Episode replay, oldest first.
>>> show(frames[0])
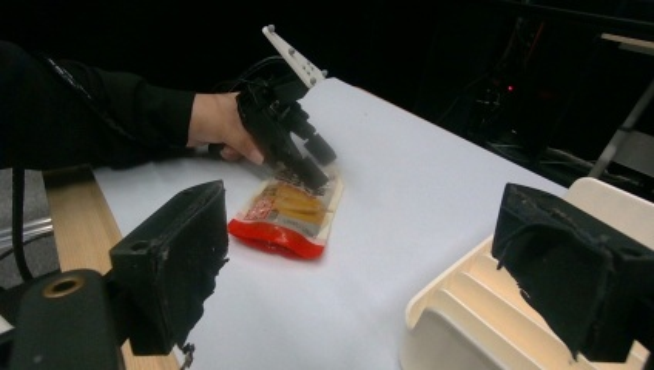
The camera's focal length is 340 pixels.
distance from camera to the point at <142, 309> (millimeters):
64
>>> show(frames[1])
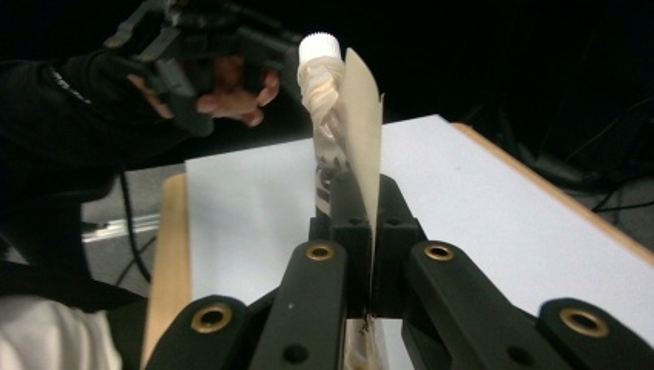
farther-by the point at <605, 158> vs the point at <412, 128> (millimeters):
698
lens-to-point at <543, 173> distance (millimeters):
1487
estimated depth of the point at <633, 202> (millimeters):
1476
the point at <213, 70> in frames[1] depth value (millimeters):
268
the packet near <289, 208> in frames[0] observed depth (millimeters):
334
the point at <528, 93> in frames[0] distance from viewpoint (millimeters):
1799
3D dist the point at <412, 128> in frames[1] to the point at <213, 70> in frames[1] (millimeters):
467
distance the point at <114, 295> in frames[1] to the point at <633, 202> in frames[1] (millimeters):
1940
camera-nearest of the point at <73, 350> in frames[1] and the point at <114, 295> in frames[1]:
point at <73, 350> in frames[1]
